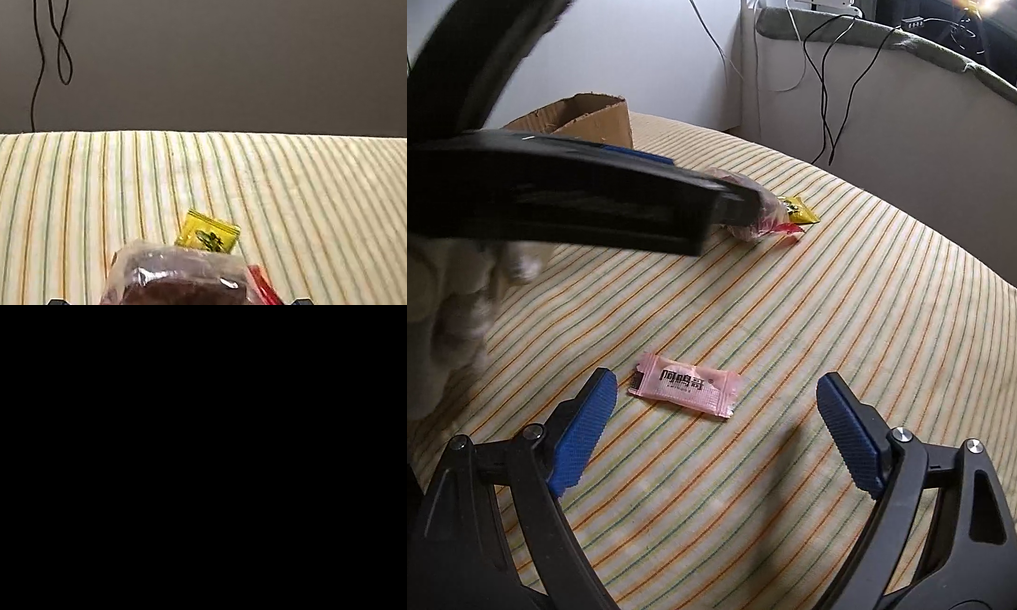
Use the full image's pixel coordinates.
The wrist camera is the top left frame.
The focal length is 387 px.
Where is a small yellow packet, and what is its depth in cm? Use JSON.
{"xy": [210, 234], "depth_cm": 18.8}
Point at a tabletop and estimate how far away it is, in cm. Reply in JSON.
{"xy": [376, 228], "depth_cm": 21.1}
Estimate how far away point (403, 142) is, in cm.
27.9
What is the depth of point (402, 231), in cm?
21.1
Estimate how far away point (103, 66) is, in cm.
51.1
